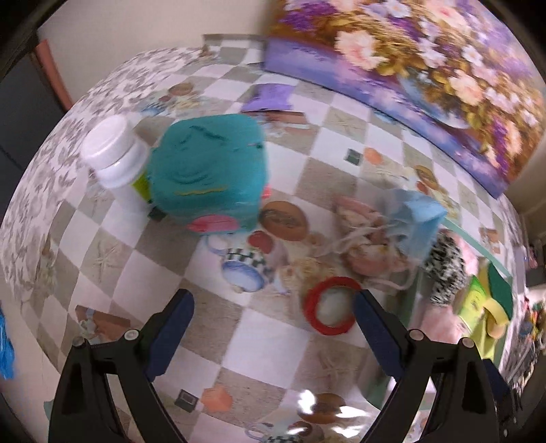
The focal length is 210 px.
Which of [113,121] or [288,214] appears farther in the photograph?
[288,214]

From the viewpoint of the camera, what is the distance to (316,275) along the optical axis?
0.638 feet

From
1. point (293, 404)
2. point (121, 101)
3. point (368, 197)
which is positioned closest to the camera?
point (293, 404)

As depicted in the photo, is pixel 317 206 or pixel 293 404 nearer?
pixel 293 404

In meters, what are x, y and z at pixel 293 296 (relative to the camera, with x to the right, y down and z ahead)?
(0.020, 0.058, 0.187)

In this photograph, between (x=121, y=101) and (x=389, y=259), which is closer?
(x=389, y=259)

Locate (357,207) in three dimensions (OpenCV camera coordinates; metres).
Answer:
(0.083, -0.026, 0.193)

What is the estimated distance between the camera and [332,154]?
0.24 m

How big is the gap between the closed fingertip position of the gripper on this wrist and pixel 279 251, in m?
0.07

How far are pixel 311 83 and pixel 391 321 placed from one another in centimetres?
37.9

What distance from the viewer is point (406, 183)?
9.45 inches

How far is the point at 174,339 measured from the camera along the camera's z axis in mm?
82

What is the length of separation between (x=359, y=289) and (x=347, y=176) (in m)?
0.13

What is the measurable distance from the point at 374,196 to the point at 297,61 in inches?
10.64

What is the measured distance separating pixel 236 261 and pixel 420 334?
162 millimetres

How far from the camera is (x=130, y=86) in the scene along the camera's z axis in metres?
0.28

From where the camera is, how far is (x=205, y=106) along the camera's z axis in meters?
0.26

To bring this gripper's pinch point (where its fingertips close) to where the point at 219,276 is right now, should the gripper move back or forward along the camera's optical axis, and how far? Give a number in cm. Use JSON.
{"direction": "forward", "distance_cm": 5.7}

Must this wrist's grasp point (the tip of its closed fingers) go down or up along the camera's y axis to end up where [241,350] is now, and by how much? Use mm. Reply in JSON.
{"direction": "down", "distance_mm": 70}

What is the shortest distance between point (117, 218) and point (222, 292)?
153 millimetres

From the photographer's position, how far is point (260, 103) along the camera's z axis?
0.768 feet

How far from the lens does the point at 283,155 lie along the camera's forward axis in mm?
236

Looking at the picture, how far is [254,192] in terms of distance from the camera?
128 millimetres

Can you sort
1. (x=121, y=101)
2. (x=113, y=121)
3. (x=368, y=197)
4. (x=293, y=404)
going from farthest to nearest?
(x=121, y=101)
(x=368, y=197)
(x=293, y=404)
(x=113, y=121)

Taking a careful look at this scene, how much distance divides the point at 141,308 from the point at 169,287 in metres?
0.04

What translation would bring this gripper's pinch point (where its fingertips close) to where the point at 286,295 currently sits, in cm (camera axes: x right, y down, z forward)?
(1.3, 2.2, 5.6)

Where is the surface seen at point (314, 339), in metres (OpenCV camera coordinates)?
(0.040, 0.098, 0.174)
